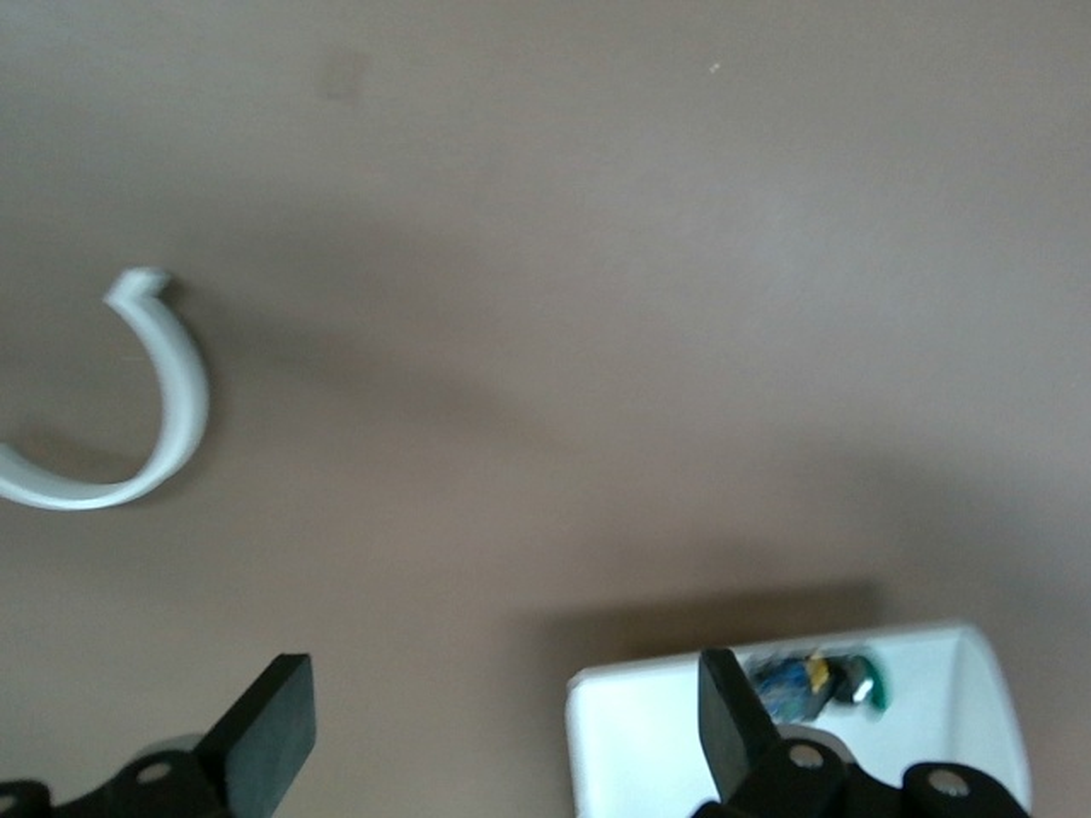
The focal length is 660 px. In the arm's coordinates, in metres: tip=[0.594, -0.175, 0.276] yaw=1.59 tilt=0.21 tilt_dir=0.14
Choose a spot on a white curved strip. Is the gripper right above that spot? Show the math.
White curved strip: pixel (28, 484)
Spot straight below the gripper: (523, 385)
Offset right in the picture ≈ -0.331 m
Offset up in the picture ≈ -0.058 m
Picture right, in the arm's axes = (cos(yaw), sin(yaw)) = (cos(1.59), sin(1.59)) = (-0.019, 1.000)
Picture up, in the arm's axes = (-sin(yaw), cos(yaw)) = (-1.000, -0.019)
Move = offset right × picture right + offset up × picture up = -0.331 × (-0.019, 1.000) + (-0.058) × (-1.000, -0.019) = (0.064, -0.330) m
New position = tip + move = (0.594, -0.175) + (0.064, -0.330) = (0.658, -0.505) m
Distance to move = √(0.064² + (-0.330)²) = 0.336 m
Lined up (within 0.02 m)? 0.336 ≥ 0.02, so no
